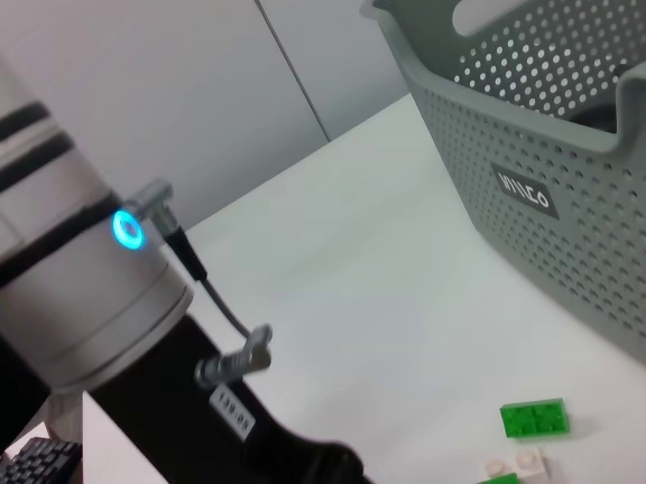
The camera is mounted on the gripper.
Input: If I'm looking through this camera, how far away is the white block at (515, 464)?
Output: About 34.2 cm
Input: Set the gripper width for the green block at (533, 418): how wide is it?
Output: About 1.8 cm
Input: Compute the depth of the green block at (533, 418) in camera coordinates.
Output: About 35.8 cm
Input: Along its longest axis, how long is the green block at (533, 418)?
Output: About 3.3 cm
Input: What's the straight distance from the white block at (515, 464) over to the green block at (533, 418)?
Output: About 2.8 cm
